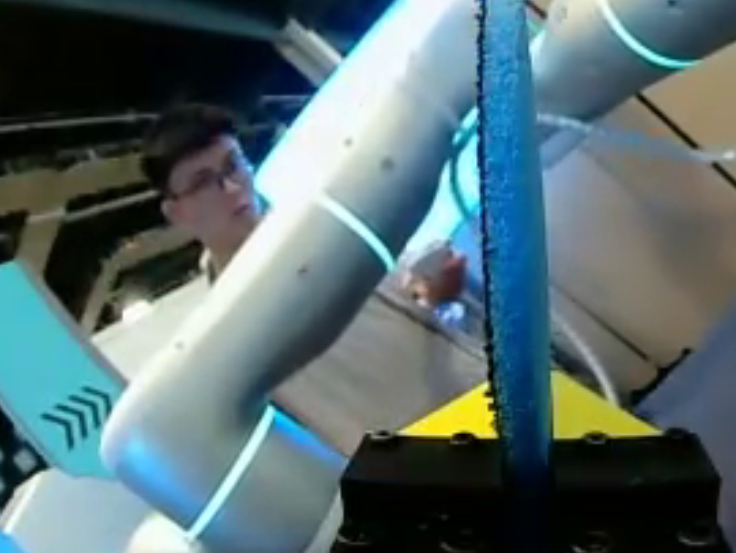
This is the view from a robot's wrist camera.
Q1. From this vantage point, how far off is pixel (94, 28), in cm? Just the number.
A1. 496

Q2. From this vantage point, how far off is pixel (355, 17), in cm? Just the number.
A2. 697

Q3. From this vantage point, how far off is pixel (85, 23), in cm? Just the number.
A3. 483

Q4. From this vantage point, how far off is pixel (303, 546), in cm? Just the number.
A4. 37

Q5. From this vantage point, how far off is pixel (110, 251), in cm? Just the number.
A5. 731

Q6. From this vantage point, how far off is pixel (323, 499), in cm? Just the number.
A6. 38

